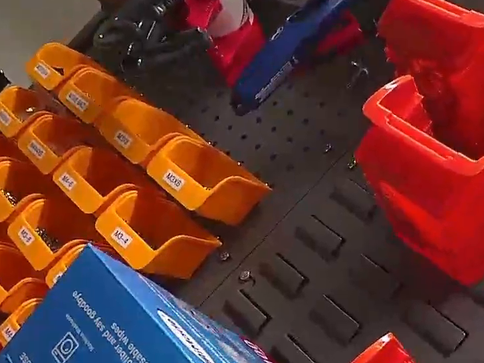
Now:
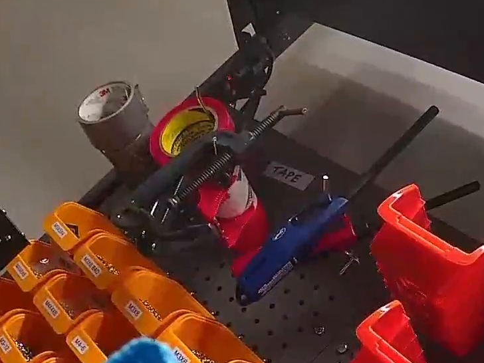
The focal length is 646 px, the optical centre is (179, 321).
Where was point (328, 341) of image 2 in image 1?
[336, 158]
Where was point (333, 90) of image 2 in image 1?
out of view
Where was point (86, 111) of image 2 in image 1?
out of view
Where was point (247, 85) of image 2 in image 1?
out of view
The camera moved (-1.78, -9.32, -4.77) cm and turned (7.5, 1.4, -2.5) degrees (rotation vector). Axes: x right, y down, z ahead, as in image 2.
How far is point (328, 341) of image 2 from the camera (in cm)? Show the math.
In image 1: (336, 158)
Lens distortion: small
Without the rotation = (336, 158) rotated by (-7.5, -1.4, 2.5) degrees = (321, 253)
Disparity in y = 253 - 341 = -88 px
Pixels from centre = 253 - 321 = -68 px
Depth = (focal length * move down - pixels from centre * move ahead) / disparity = (646 * (-9.32) - (-68) * (-4.77)) / (-88) = (-6020.72 - 324.36) / (-88) = -6345.08 / (-88) = 72.1 cm
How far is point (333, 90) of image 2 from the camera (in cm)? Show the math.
In image 1: out of view, so can't triangulate
Estimated depth ~ 105.5 cm
